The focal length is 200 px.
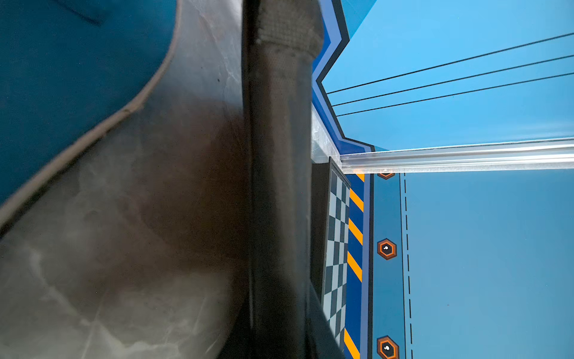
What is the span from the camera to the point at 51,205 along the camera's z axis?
93 millimetres

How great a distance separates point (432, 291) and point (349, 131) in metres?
0.38

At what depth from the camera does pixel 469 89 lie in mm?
346

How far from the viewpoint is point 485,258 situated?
0.42 m

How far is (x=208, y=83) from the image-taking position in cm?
17.3

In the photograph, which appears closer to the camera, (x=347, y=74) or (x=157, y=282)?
(x=157, y=282)

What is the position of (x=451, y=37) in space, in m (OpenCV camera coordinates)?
(0.234, -0.177, 0.275)

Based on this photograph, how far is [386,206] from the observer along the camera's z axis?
53.9cm

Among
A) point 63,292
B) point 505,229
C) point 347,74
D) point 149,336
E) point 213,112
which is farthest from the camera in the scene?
point 505,229

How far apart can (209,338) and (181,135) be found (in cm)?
15.6

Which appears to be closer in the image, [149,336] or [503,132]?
[149,336]

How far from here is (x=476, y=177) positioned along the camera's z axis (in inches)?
18.52

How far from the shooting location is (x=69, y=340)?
0.10m

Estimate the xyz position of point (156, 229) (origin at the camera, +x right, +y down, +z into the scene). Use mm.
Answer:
(-83, 33, 133)

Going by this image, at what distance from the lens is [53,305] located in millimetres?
93

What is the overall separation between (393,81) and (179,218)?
390mm

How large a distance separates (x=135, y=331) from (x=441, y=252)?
566 mm

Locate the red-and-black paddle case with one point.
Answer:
(279, 155)
